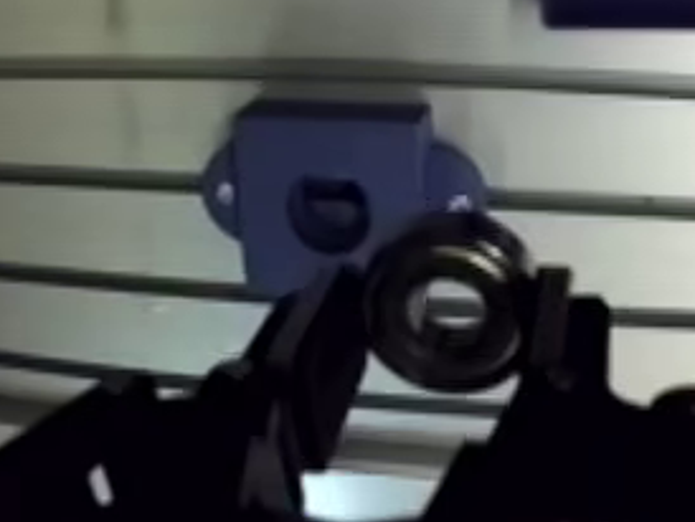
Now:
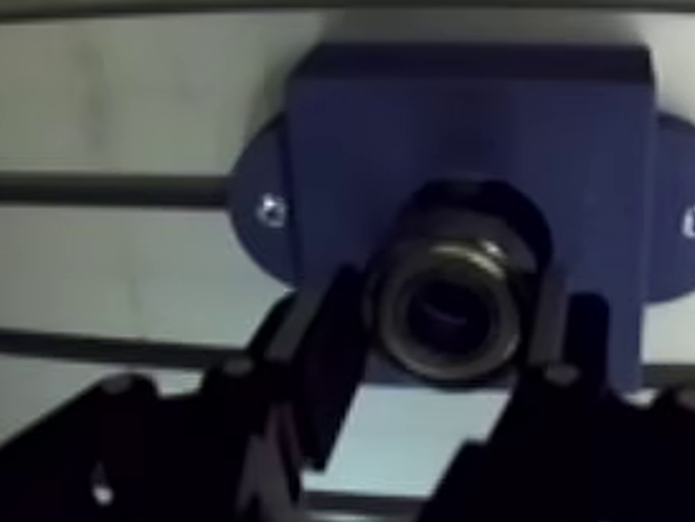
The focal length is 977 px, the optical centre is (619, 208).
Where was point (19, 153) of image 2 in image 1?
[78, 156]
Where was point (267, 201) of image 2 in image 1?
[223, 188]
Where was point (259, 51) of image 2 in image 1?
[223, 102]
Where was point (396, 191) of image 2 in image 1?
[290, 180]
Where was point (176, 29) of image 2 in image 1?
[177, 88]
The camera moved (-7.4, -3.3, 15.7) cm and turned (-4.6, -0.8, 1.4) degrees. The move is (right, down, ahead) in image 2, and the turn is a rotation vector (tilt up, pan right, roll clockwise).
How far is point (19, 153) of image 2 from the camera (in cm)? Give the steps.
Same point in image 1: (78, 156)
Lens distortion: too large to triangulate
Estimated depth ≈ 21.6 cm
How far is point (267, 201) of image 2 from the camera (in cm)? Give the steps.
Same point in image 1: (223, 188)
Lens distortion: too large to triangulate
Estimated depth ≈ 21.4 cm
